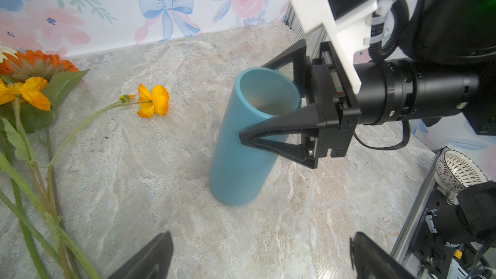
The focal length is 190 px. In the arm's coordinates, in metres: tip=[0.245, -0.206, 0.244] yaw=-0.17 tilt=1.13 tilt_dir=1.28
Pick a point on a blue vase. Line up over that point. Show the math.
Blue vase: pixel (247, 165)
Where the gripper would land: (221, 272)
Offset right in the image ≈ 0.010 m
Offset up in the image ≈ 0.095 m
Image right, in the arm's axes = (cos(yaw), sin(yaw)) = (cos(-0.17), sin(-0.17)) = (0.986, -0.169)
Image up, in the arm's axes = (-sin(yaw), cos(yaw)) = (0.169, 0.986)
Move = offset right × image right + offset up × image up = 0.010 × (0.986, -0.169) + 0.095 × (0.169, 0.986) = (0.026, 0.092) m
New position = tip + move = (0.245, -0.206) + (0.026, 0.092) = (0.271, -0.114) m
Distance to move = √(0.026² + 0.092²) = 0.096 m
Already lined up (within 0.02 m)? 0.096 ≥ 0.02, so no
